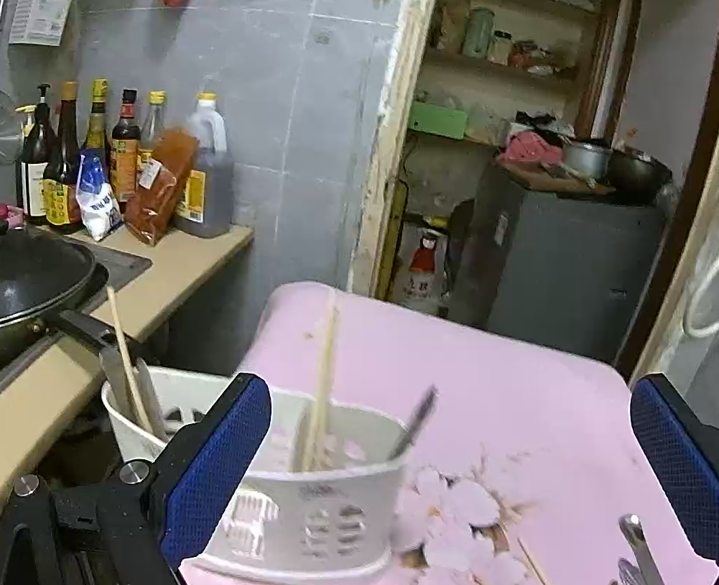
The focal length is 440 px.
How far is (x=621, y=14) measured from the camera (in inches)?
56.80

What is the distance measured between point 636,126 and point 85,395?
71.59 inches

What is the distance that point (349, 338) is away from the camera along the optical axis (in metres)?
0.544

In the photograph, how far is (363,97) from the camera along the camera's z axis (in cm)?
73.5

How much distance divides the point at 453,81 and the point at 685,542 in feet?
6.684

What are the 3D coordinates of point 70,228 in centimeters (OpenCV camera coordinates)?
(-54.8, -10.2, 69.0)

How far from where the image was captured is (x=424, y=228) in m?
1.930

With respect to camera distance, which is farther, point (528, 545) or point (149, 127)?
point (149, 127)

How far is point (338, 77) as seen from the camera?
72.3cm

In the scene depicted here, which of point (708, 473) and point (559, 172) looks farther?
point (559, 172)

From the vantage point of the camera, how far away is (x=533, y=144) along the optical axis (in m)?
1.690

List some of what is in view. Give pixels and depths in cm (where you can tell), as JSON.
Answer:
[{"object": "black lidded wok", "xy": [6, 295]}, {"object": "white slotted utensil caddy", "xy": [301, 517], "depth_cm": 22.6}, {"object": "open doorway", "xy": [559, 129]}, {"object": "metal utensil", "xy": [417, 417]}, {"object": "pink flowered tablecloth", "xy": [516, 402], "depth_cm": 47.4}]

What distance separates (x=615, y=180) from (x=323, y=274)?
96.2 cm

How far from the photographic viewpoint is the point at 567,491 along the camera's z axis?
0.354 metres

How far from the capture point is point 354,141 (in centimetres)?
77.1

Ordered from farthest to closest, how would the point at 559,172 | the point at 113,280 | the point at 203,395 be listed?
the point at 559,172, the point at 113,280, the point at 203,395

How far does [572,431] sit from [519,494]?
124mm

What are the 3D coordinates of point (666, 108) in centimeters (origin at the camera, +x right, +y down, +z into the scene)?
(102.8, -62.7, 114.0)
